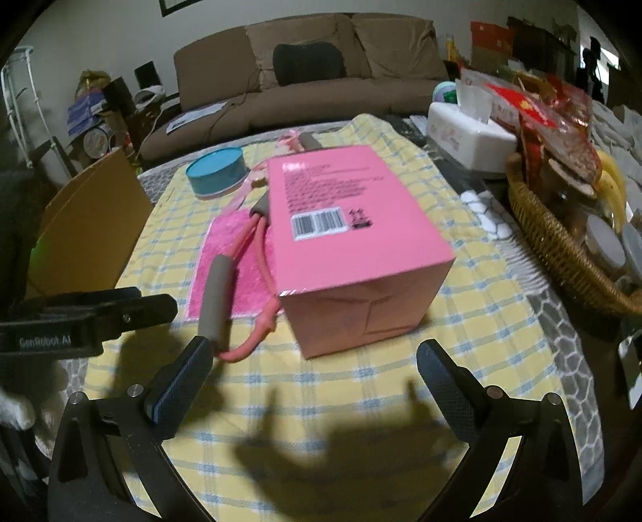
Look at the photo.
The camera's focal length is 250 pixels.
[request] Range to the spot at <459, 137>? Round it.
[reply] 32 centimetres
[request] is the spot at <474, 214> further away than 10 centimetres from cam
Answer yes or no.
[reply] yes
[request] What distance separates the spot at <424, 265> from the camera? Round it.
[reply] 12 centimetres
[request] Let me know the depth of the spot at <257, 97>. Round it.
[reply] 102 centimetres
